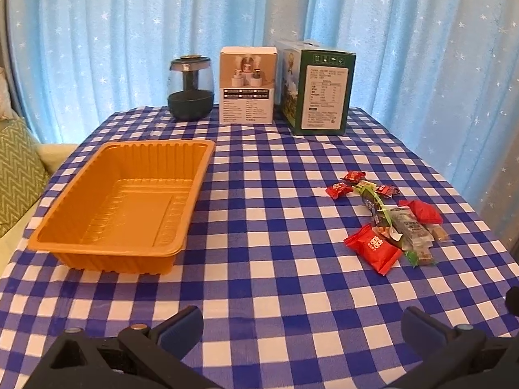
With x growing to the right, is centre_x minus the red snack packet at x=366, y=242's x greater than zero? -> no
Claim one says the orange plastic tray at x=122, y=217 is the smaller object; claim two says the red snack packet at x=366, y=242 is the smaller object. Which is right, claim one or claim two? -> claim two
